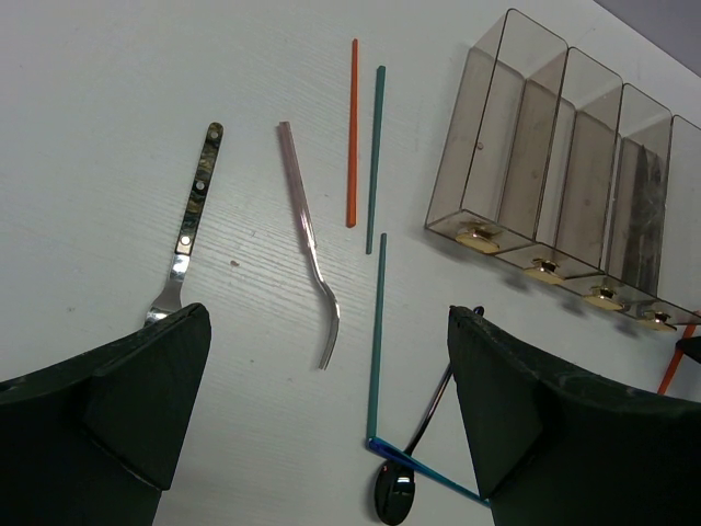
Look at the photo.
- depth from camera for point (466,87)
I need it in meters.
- 0.454 m
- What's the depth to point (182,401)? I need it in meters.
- 0.125 m
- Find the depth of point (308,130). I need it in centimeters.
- 38.7 cm
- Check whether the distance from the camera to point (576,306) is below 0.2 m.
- No
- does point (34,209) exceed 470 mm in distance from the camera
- No
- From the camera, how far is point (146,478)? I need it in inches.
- 4.0 in
